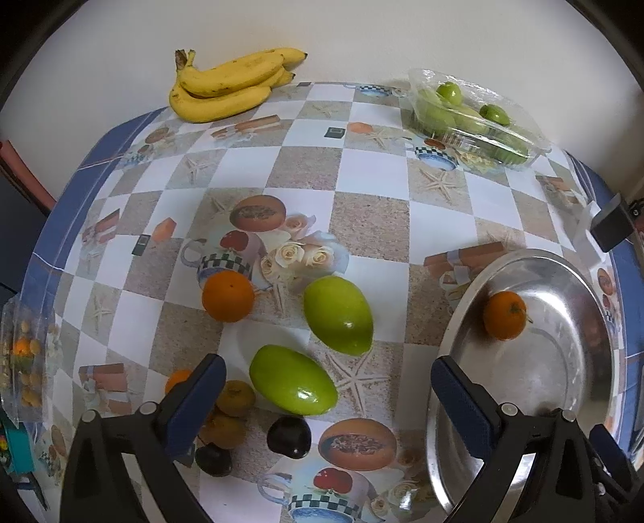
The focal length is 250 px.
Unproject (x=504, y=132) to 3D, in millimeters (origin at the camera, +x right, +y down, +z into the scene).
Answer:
(200, -169, 184)

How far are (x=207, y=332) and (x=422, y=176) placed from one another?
240mm

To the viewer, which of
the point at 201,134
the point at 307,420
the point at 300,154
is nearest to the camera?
the point at 307,420

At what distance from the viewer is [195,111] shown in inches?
10.26

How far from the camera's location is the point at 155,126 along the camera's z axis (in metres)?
0.302

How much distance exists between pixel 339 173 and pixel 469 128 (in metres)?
0.166

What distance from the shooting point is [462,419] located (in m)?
0.074

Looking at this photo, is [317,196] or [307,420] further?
[317,196]

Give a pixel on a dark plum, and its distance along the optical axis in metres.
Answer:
(289, 437), 0.129 metres

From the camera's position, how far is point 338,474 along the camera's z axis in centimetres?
13.3

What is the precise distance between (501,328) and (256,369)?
0.165 m

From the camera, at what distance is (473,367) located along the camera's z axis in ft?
0.508

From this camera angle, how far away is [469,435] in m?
0.067

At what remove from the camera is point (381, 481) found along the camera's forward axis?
0.129m

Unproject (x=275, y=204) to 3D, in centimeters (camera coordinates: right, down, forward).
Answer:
(-4.6, -7.1, 21.1)

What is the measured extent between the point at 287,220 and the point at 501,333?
7.57 inches

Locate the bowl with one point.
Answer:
[564,362]

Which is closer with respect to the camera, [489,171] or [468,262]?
[468,262]

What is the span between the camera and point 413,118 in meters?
0.261
